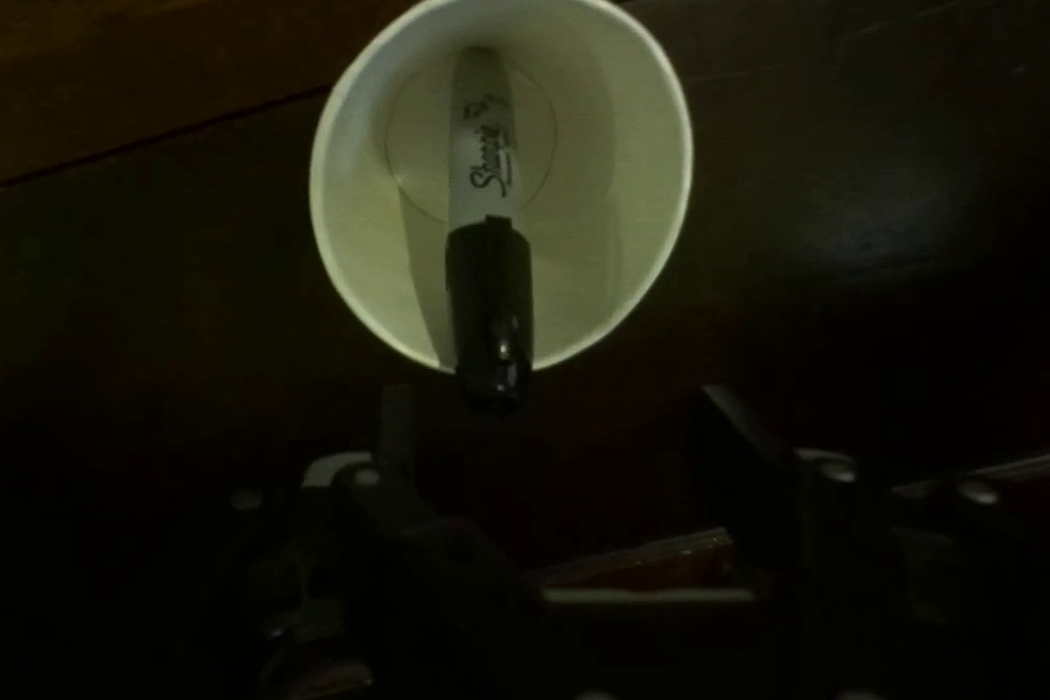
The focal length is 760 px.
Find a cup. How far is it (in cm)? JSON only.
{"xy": [596, 88], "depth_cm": 20.5}
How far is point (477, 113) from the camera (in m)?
0.223
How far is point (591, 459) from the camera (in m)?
0.325
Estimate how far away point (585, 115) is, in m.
0.230
